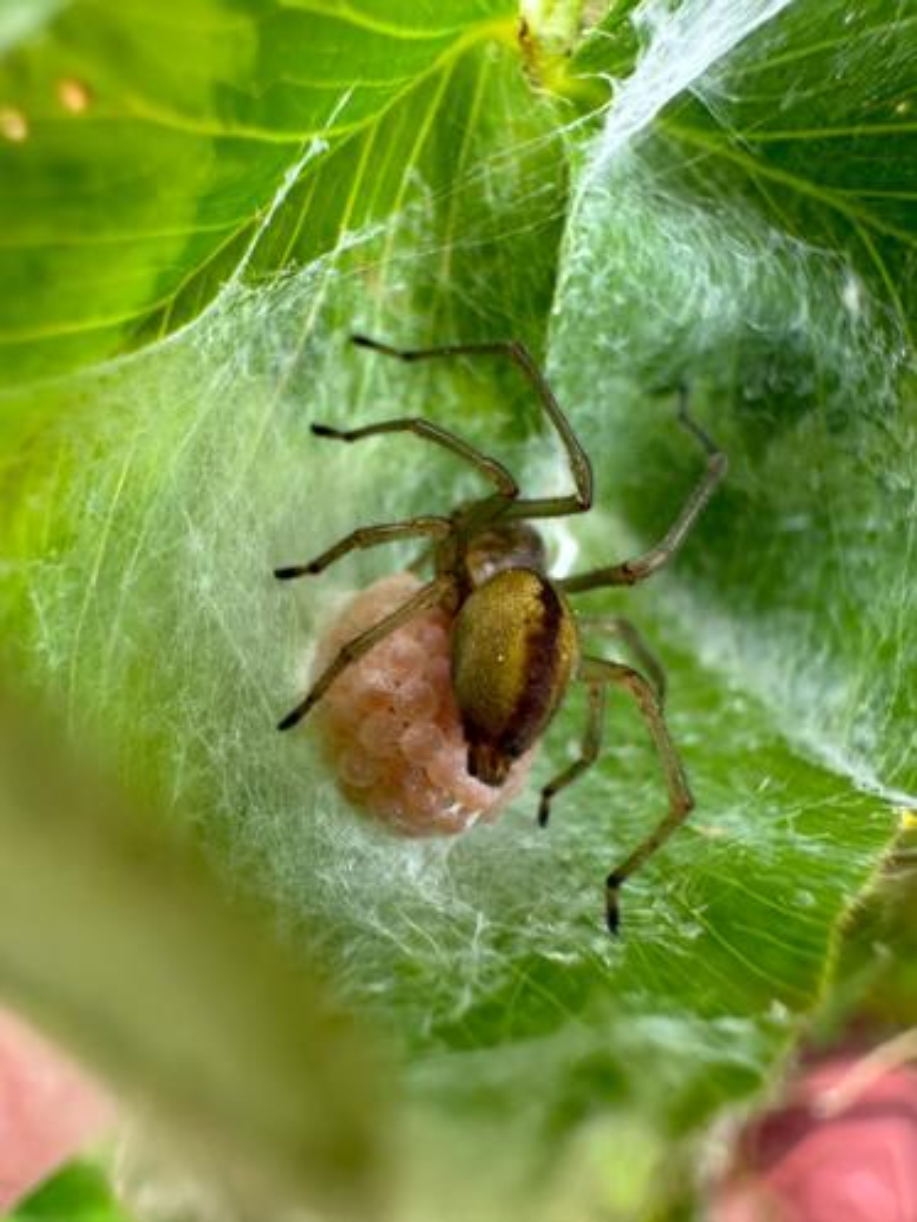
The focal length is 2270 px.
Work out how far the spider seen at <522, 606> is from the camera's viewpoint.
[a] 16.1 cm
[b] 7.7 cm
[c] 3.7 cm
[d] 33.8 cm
b
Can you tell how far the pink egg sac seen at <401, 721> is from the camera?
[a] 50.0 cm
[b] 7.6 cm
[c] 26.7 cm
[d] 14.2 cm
b
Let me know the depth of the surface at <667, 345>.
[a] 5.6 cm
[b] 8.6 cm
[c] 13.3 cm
b
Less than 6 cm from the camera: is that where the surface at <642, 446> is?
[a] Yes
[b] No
b
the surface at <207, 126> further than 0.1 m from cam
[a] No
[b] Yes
a
